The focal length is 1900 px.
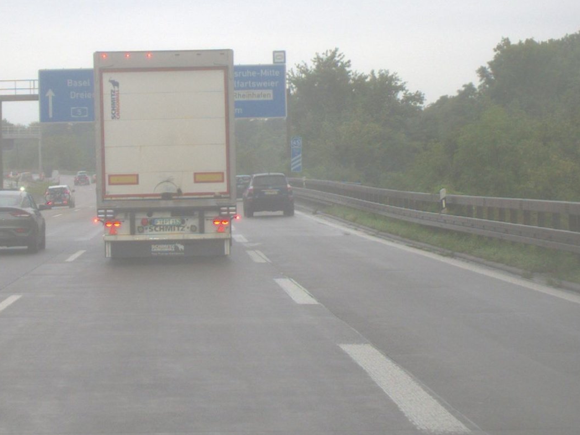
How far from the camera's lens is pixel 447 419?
12.2 m

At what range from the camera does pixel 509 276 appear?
29.7 metres

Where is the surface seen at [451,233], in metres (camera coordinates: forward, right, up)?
(42.80, 3.63, -0.35)

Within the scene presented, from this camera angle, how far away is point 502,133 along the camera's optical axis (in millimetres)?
65368

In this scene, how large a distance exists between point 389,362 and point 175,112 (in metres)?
18.6

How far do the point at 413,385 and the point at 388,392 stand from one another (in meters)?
0.61

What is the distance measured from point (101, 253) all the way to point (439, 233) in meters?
11.6

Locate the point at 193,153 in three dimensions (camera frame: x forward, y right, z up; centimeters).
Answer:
(3418, -174, 116)

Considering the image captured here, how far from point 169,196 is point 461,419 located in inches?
873

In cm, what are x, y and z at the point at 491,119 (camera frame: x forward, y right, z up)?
(6639, 701, 338)

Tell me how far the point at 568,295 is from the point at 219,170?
1058 cm

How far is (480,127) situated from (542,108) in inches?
436

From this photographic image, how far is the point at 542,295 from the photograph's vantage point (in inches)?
987

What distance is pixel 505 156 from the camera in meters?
65.1

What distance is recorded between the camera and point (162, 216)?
112 ft

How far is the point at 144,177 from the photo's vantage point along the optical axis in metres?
34.1

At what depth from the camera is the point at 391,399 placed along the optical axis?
525 inches

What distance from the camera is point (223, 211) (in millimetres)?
34231
